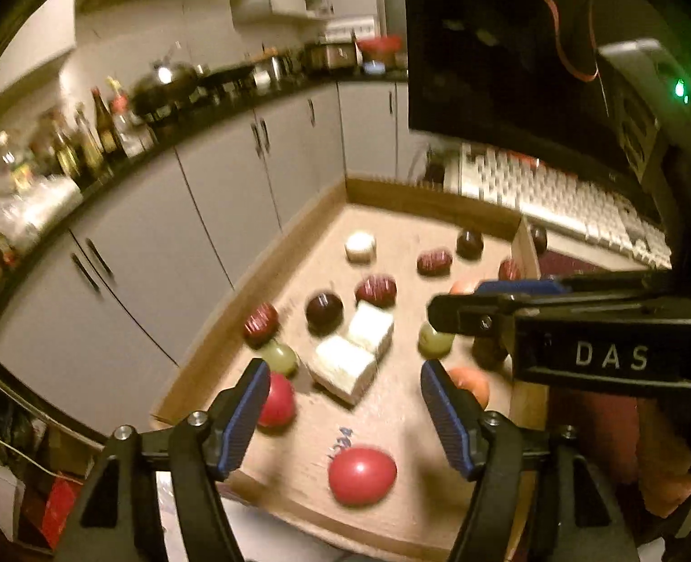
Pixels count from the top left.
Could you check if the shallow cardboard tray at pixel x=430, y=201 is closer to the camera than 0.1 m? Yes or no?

no

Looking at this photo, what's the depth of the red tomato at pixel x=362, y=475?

around 0.103 m

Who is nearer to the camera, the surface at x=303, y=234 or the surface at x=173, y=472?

the surface at x=173, y=472

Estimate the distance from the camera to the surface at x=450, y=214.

around 0.267 m

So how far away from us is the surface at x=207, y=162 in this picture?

around 0.755 m

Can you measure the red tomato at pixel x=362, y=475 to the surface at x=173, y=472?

around 0.084 m

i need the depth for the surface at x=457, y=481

around 0.115 m

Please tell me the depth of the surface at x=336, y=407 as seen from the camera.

around 0.154 m

